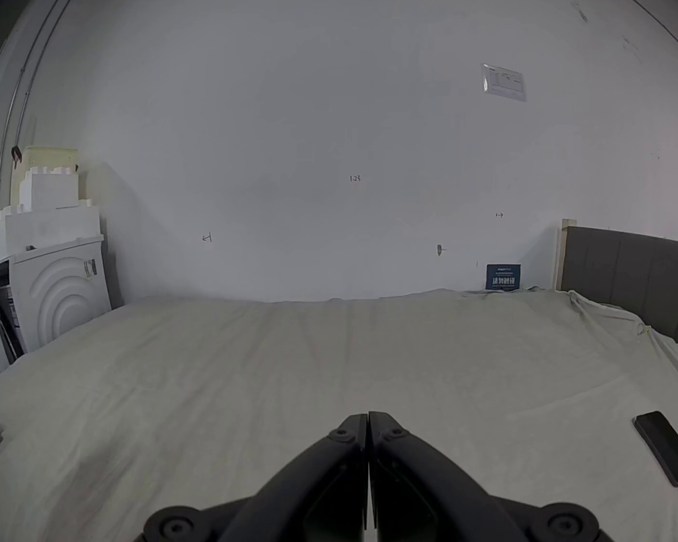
- Check whether point (x=530, y=190) lies at a greater depth than point (x=412, y=358).
- Yes.
- Check whether point (x=451, y=300) lies at a greater depth than point (x=198, y=207).
- No.
- Check whether point (x=500, y=188) lies at a greater depth than point (x=562, y=351).
- Yes.
- How far is point (x=313, y=227) from me, looking through this camera (mm)?
- By my estimate, point (x=313, y=227) is 1083 mm from the camera.
- Could you tell me how far apart point (x=530, y=190) and point (x=198, y=207) really are (mm)?
- Measured point to point, point (x=530, y=190) and point (x=198, y=207) are 1457 mm apart.
- Roughly how far is point (x=500, y=188) from point (x=451, y=300) in the actual scene (mm)?
- Straight-line distance, point (x=500, y=188) to point (x=451, y=300): 549 mm.
